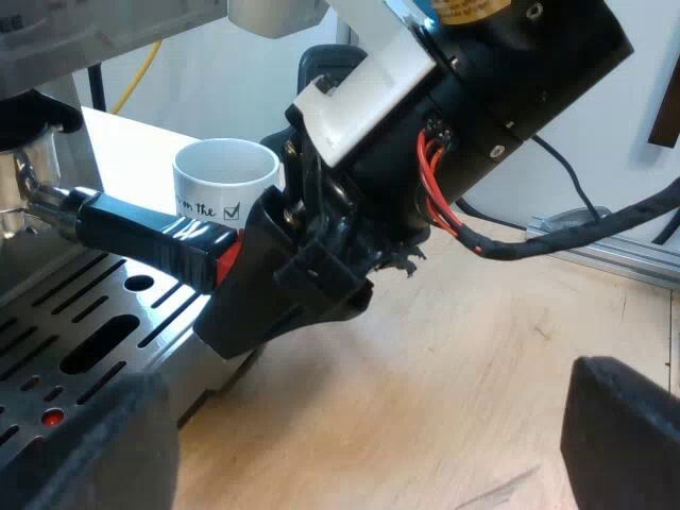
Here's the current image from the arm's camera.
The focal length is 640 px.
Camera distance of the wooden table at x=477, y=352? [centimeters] Roughly 48.3 cm from the viewpoint.
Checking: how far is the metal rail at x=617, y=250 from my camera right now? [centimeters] The depth is 58.3 cm.
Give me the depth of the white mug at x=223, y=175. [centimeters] Its depth is about 53.6 cm.
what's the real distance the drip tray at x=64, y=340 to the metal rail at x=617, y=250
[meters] approx 0.460 m
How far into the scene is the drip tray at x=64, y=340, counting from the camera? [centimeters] The depth is 37.4 cm.
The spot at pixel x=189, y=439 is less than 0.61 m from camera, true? yep
